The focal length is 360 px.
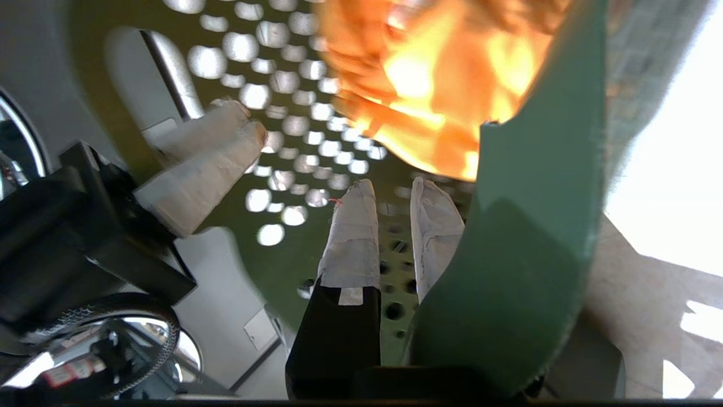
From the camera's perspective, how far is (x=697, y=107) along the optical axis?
1.029 feet

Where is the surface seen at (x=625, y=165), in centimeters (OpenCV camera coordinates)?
(27.5, -4.1, 37.4)

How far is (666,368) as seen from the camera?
0.472 meters

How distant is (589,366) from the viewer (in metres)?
0.429

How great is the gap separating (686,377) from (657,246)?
0.678 ft

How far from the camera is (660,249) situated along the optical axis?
0.398 m

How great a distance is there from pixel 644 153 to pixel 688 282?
16.4 cm

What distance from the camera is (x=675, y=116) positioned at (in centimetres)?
32.6

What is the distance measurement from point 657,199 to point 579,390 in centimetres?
22.4

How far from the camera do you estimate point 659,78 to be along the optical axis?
31.8 centimetres

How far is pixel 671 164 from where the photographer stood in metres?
0.349

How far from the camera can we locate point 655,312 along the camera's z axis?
0.441m

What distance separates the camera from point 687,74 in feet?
1.004

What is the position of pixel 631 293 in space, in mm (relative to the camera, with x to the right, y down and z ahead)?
(337, 110, 448)

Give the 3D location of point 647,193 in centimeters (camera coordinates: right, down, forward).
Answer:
(30.0, -1.1, 37.7)

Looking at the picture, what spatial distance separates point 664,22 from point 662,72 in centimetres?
4.2

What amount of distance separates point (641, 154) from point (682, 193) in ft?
0.177

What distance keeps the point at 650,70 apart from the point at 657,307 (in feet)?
0.948
